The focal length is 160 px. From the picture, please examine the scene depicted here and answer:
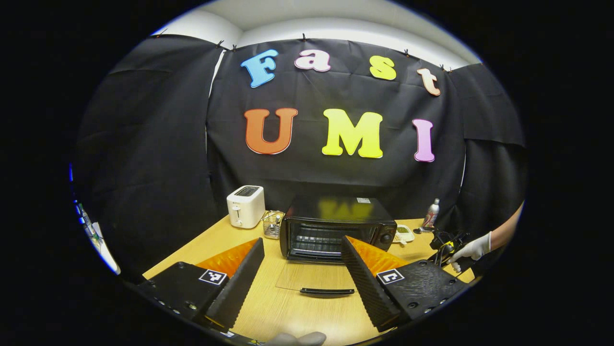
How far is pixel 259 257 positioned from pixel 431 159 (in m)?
1.00

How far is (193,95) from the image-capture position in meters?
0.56

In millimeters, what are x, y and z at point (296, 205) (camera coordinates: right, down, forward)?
(-30, 102, 471)

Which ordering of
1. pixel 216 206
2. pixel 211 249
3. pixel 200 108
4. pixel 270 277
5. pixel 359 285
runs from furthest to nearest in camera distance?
pixel 216 206 → pixel 200 108 → pixel 211 249 → pixel 270 277 → pixel 359 285

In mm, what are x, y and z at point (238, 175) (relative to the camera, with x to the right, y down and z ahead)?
(-380, -6, 804)

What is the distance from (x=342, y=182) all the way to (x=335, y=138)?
0.853 feet

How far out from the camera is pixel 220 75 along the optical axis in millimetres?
653

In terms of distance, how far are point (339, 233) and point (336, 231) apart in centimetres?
1.6

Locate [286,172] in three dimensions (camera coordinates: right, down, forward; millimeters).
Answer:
(-99, -23, 786)

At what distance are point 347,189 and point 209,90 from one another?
3.447 ft

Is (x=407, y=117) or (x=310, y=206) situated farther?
(x=407, y=117)

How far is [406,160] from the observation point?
71.5 cm

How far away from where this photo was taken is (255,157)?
0.78m

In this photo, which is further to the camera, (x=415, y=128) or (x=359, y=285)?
(x=415, y=128)

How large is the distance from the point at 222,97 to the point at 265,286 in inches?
40.42

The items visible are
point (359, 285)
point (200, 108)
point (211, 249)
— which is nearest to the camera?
point (359, 285)

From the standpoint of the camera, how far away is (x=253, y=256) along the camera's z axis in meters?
0.11

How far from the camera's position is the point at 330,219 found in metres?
0.38

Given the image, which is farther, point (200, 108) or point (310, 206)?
point (200, 108)

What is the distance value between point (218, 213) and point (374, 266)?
1.02 meters

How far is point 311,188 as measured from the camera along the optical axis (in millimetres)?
783

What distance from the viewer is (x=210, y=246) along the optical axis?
421mm

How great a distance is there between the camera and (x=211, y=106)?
2.268ft
